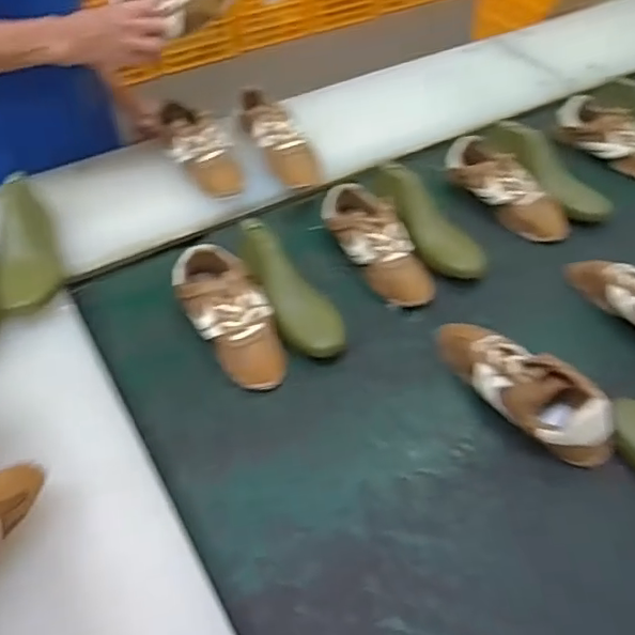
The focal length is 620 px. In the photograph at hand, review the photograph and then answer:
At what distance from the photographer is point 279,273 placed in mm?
812

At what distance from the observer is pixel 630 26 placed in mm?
1471

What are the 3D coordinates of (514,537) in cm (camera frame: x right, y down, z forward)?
(20.3, 22.6, 64.1)

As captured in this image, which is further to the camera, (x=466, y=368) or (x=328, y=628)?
(x=466, y=368)

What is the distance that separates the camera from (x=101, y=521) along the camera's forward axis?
607mm

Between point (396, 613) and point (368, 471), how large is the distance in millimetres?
148

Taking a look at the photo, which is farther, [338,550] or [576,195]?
[576,195]

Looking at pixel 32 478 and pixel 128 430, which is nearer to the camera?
pixel 32 478

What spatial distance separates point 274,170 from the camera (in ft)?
3.32

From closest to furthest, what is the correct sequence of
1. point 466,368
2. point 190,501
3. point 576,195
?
point 190,501
point 466,368
point 576,195

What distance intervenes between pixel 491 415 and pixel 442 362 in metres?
0.09

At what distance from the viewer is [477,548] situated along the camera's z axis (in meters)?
0.64

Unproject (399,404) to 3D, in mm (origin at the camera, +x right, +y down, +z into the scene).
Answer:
(100, 106, 760)

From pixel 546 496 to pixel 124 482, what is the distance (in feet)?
1.45

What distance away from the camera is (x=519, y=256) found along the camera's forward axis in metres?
0.97

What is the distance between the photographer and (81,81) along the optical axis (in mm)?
935

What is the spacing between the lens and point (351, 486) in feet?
2.22

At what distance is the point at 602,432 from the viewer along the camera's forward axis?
0.66 m

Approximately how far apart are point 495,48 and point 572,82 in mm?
195

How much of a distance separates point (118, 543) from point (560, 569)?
431 mm

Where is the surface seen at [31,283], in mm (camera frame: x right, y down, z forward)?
(-384, -45, 837)

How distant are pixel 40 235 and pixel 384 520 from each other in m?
0.59

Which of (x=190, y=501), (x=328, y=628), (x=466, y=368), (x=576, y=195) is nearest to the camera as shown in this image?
(x=328, y=628)
